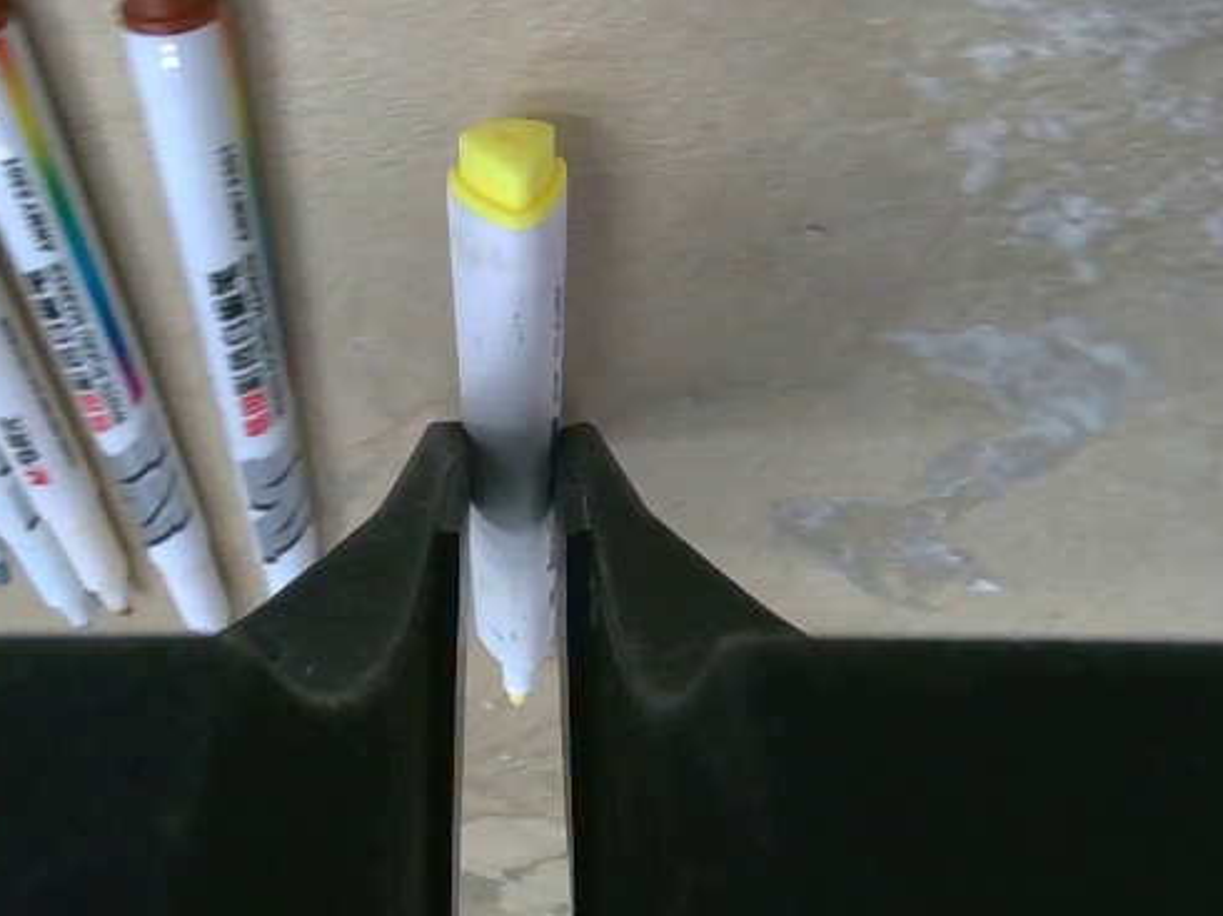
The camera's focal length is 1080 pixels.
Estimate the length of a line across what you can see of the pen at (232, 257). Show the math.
Actual size ≈ 1.0 cm
Edge pixels: (184, 267), (268, 250)
Apparent size = √((268 - 184)² + (267 - 250)²) = 86 px
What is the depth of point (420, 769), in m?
0.07
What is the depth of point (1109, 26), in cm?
10.5
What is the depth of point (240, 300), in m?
0.14
